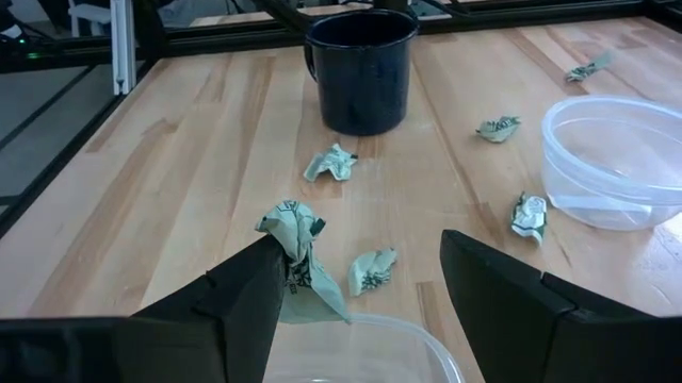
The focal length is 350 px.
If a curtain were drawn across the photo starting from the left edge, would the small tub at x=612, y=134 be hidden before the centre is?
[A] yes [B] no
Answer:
[B]
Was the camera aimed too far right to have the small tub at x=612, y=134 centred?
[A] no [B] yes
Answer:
[A]
